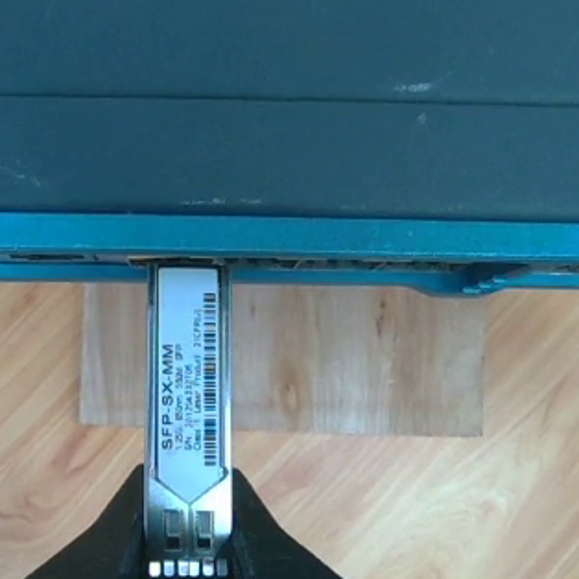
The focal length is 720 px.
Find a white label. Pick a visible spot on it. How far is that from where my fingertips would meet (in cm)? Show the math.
Where the fingertips would meet: pixel (187, 486), depth ≈ 14.9 cm
White label: pixel (187, 307), depth ≈ 11.5 cm
Ahead = object depth - fingertip depth = 11.5 - 14.9 = -3.4 cm
Right of the fingertips ≈ 0.0 cm
Down from the fingertips ≈ -3.3 cm
Straight-line distance = √(ahead² + right² + down²) = √((-3.4)² + 0.0² + (-3.3)²) = 4.7 cm
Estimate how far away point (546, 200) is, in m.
0.095
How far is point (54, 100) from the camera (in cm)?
9.4
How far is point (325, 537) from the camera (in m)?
0.403
